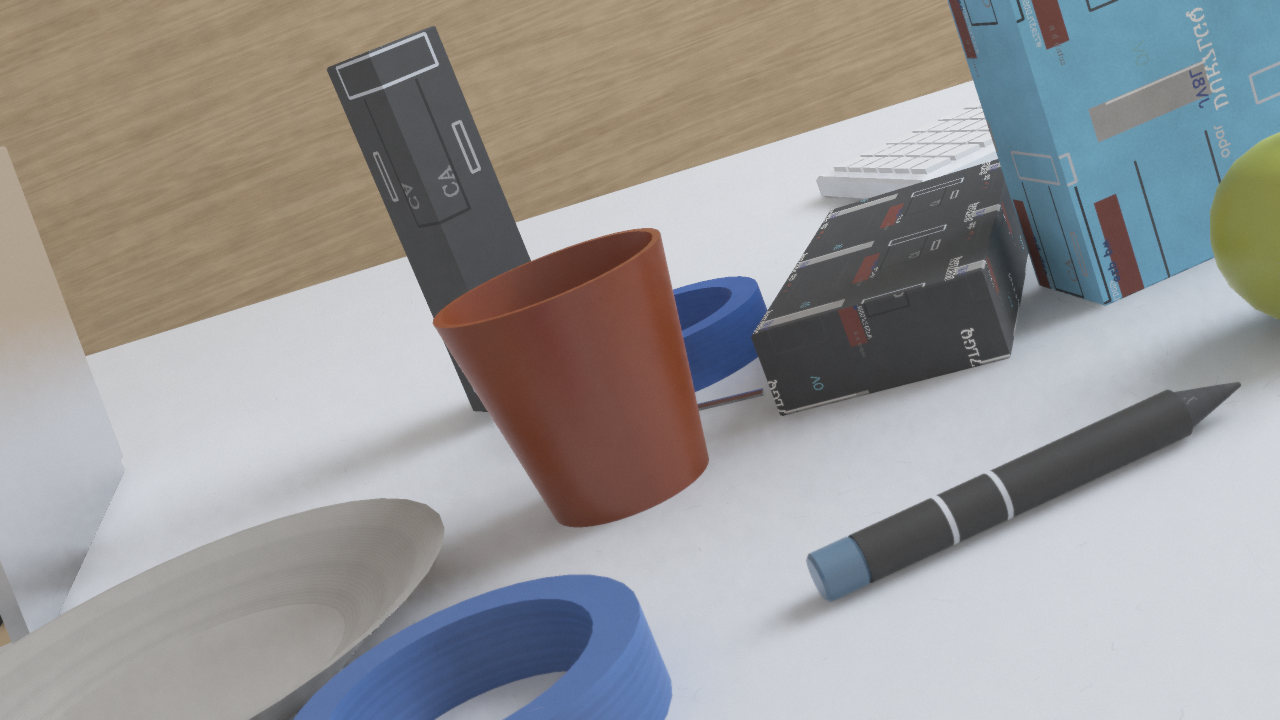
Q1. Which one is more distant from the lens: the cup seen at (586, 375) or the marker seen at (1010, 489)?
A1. The cup.

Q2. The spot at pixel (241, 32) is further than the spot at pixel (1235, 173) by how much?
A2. 2808 millimetres.

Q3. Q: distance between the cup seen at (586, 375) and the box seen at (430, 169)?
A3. 218 millimetres.

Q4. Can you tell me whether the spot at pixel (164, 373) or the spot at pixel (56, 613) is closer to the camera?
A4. The spot at pixel (56, 613).

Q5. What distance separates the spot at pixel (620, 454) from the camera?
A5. 534 millimetres.

